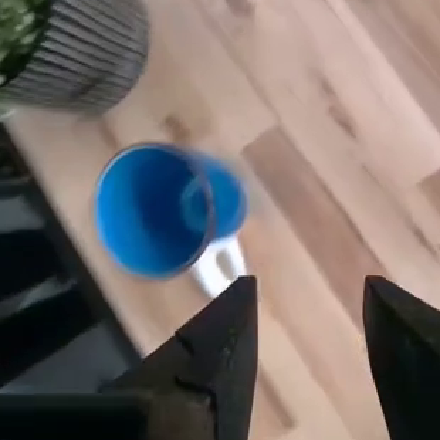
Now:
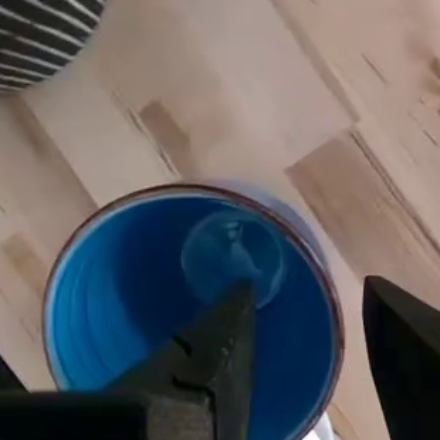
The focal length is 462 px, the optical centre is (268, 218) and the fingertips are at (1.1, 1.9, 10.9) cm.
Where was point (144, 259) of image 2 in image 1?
[154, 194]
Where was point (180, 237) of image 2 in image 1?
[176, 190]
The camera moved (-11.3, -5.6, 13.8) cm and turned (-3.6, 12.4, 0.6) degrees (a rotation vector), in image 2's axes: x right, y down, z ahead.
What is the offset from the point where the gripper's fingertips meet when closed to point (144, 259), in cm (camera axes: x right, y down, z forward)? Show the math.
Same point in image 1: (154, 194)
Lens distortion: small
Without the rotation = (154, 194) rotated by (3.6, -12.4, -0.6) degrees = (39, 163)
Shift in x = 39 - 144 = -105 px
Pixels from centre = 39 - 268 = -229 px
Depth = (focal length * move right - pixels from centre * move ahead) / shift = (462 * (-11.3) - (-229) * 13.8) / (-105) = (-5220.6 - (-3160.2)) / (-105) = -2060.4 / (-105) = 19.6 cm
Right of the camera = (x - centre x) * depth / focal length = (144 - 268) * 19.6 / 462 = -5.3 cm
Down from the camera = (y - centre y) * depth / focal length = (259 - 218) * 19.6 / 462 = 1.7 cm
Offset = (right, down, depth) - fingertips = (-5.3, 1.7, 19.6) - (1.1, 1.9, 10.9) = (-6.4, -0.2, 8.7) cm
Would the fingertips close on that exact spot? no
